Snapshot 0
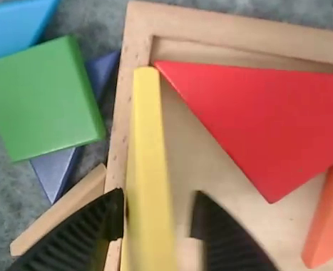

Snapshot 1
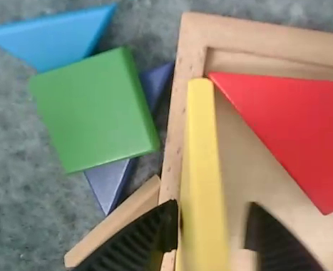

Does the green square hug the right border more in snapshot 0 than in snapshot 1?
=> No.
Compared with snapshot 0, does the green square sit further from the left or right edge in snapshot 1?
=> Left.
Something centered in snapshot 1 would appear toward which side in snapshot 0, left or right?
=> Left.
